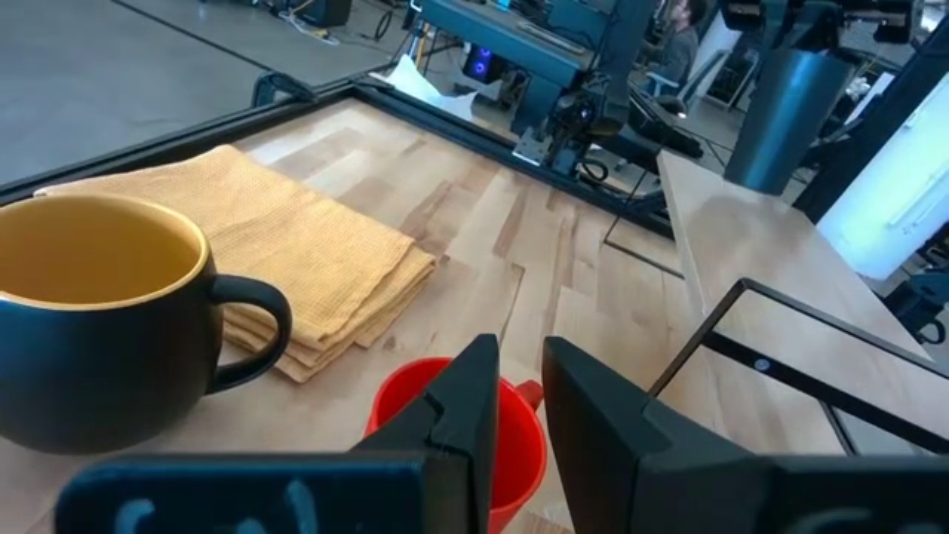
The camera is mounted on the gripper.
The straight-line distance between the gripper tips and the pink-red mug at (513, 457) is five inches.
